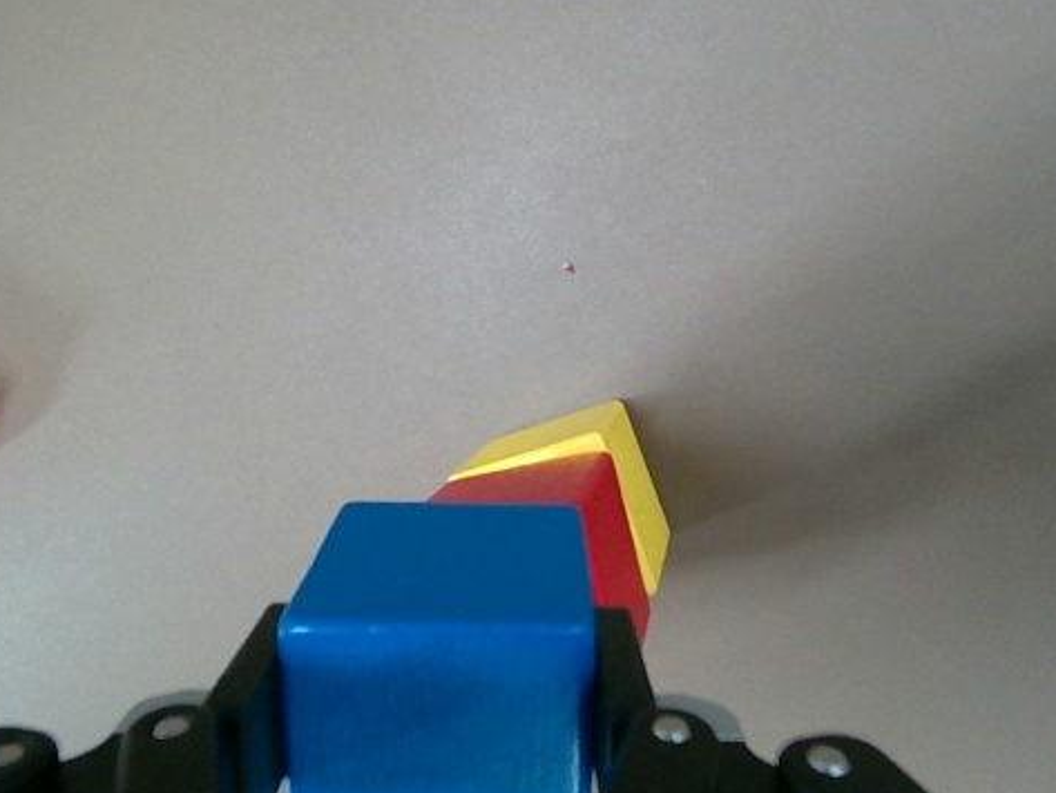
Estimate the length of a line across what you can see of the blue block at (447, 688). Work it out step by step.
Physical span ≈ 4.7 cm
Opposite edges: (282, 688), (592, 688)
Span in pixels = 592 - 282 = 310 px
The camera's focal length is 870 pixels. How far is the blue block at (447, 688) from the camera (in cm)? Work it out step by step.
Distance from the camera = focal length × physical span / span in pixels = 870 × 4.7 / 310 = 13.2 cm
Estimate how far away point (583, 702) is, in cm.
13.2
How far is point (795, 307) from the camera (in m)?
0.27
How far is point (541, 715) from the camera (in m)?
0.13
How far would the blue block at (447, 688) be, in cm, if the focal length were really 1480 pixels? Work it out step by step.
Distance from the camera = focal length × physical span / span in pixels = 1480 × 4.7 / 310 = 22.4 cm
